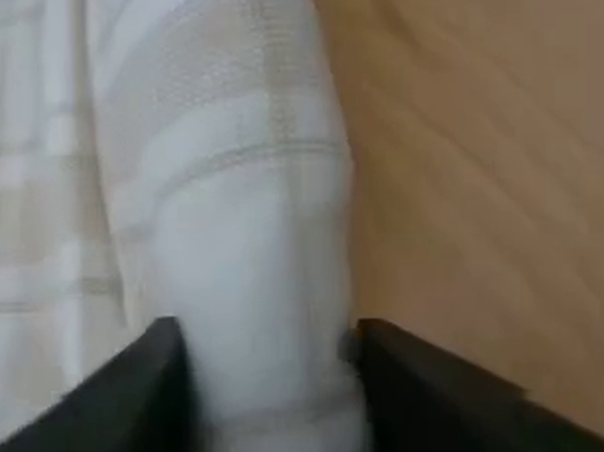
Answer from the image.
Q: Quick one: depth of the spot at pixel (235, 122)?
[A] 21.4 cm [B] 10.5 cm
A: B
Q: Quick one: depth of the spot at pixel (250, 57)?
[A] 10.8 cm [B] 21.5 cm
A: A
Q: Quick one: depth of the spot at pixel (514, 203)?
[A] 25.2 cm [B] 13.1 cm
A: B
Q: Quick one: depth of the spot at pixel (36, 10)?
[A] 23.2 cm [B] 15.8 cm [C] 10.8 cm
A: B
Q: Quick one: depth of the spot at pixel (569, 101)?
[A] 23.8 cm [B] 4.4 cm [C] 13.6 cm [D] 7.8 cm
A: C
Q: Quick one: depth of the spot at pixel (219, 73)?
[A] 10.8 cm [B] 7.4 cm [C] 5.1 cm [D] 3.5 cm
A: A
